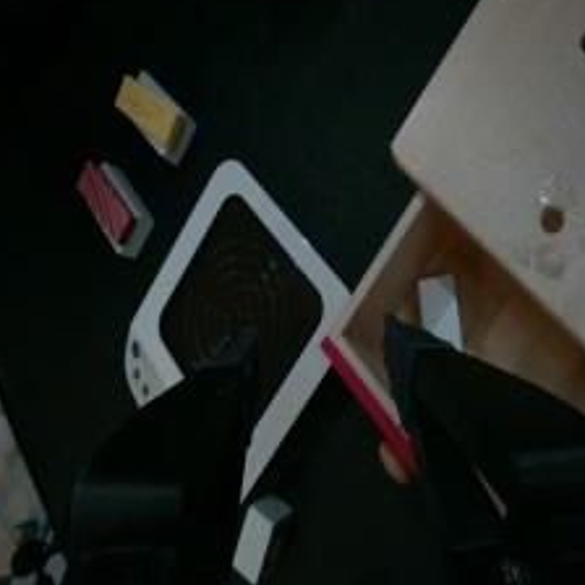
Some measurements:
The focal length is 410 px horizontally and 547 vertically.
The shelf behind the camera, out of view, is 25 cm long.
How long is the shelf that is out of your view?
25 cm
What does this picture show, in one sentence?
It shows a gripper's dark jaws over a dark surface with a white-framed panel, an open wooden drawer and several small blocks.
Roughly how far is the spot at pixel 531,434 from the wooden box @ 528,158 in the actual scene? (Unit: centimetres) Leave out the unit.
12.5
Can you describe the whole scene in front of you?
A dark surface holds a white-framed toy stove-like panel with a dark centre marked with rings, next to an open wooden drawer with a red front edge and a pale block inside. To the upper left are two white blocks, one with a yellow piece on it and one with a red striped piece, and another white block lies near the bottom. The two dark jaws of the gripper reach in from the bottom.
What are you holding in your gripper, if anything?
Nothing, the jaws are open.
